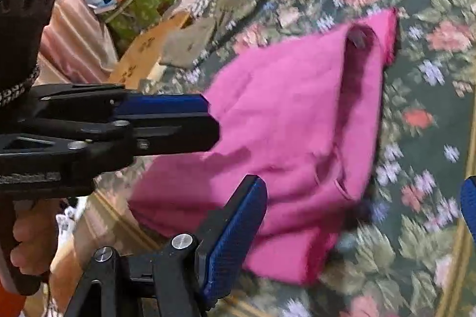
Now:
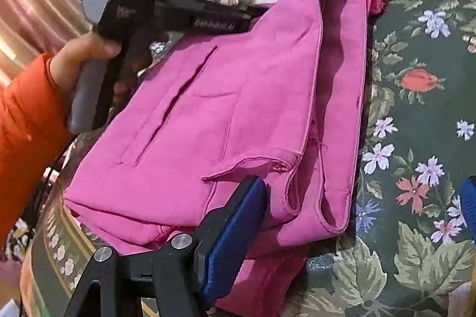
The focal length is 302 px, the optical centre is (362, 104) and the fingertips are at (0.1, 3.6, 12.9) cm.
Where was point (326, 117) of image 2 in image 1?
[346, 140]
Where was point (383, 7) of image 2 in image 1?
[394, 58]
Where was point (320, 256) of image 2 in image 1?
[346, 239]
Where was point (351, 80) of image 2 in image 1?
[368, 115]
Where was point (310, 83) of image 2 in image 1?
[333, 112]
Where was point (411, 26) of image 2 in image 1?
[413, 73]
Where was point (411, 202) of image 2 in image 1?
[412, 203]
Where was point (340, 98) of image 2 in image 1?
[359, 127]
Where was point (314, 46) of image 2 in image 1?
[335, 84]
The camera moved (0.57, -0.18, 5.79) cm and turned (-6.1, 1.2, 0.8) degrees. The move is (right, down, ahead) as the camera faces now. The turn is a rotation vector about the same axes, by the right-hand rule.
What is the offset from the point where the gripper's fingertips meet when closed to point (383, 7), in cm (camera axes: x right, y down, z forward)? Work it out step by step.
Match in image 1: (394, 58)
Lens distortion: too large to triangulate
Depth ≈ 21.8 cm
Right of the camera ≈ 1.6 cm
Down from the camera ≈ -7.3 cm
From the fingertips = (right, down, depth) - fingertips = (1.6, -7.3, 21.8) - (0.1, 3.6, 12.9) = (1.5, -10.9, 8.9) cm
Is that point where the fingertips would close? no
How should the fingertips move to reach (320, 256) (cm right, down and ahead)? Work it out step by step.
Match in image 1: (346, 239)
Lens distortion: large, but it has little effect on this depth
Without the rotation = (346, 239) rotated by (6.1, -1.2, -0.8) degrees = (342, 202)
Parallax in y = 202 - 256 = -54 px
Pixels from centre = 202 - 104 = 98 px
Depth = (focal length · move down - pixels from centre · move ahead) / parallax = (302 · (-0.18) - 98 · 5.79) / (-54) = (-54.36 - 567.42) / (-54) = -621.78 / (-54) = 11.5 cm
Right of the camera ≈ -1.8 cm
Down from the camera ≈ 6.4 cm
From the fingertips = (right, down, depth) - fingertips = (-1.8, 6.4, 11.5) - (0.1, 3.6, 12.9) = (-1.9, 2.8, -1.4) cm
Is that point where the fingertips would close? no
